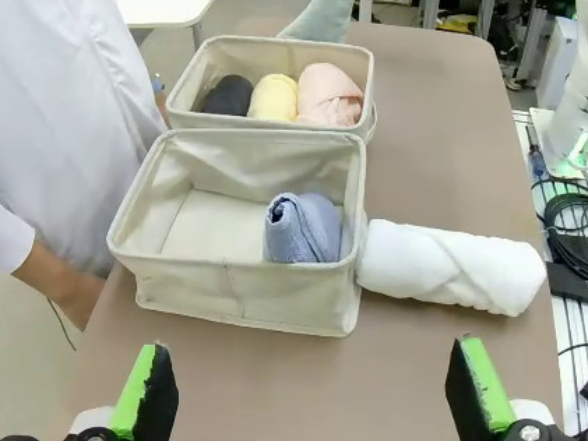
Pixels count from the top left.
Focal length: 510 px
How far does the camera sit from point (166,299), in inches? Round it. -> 24 inches
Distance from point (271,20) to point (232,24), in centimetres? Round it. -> 211 centimetres
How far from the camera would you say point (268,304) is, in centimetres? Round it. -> 57 centimetres
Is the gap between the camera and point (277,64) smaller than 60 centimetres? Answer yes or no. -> no
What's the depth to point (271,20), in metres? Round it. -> 1.13 metres
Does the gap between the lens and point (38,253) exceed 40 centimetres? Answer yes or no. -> yes
